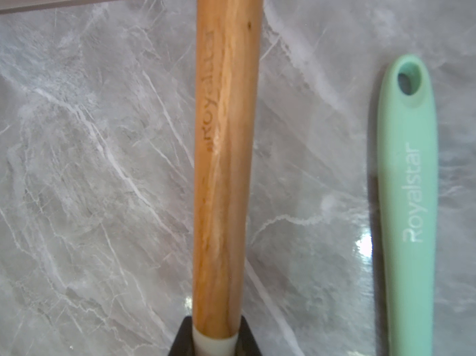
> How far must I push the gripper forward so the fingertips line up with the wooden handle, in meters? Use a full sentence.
The approach-axis offset between the TCP and the wooden handle is 0.013 m.
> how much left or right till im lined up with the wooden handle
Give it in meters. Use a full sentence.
The side-to-side move that centers the gripper on the wooden handle is 0.003 m to the right.
